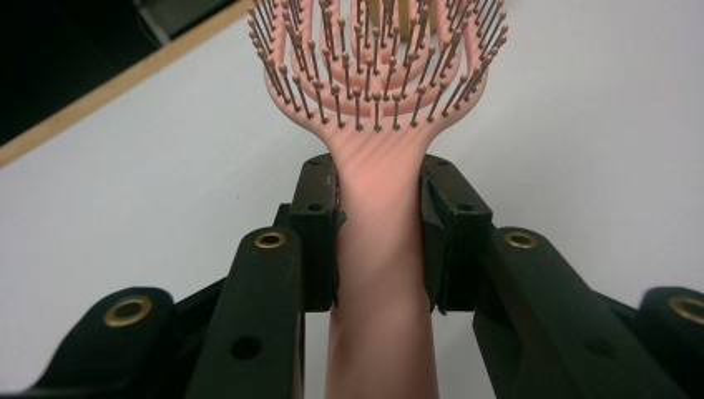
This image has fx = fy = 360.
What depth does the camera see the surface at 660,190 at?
approximately 16.4 cm
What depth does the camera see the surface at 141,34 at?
approximately 141.8 cm
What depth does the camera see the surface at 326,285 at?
approximately 8.1 cm
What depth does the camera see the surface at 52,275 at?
approximately 22.4 cm
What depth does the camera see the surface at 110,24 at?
approximately 134.0 cm
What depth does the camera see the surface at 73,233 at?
approximately 24.4 cm
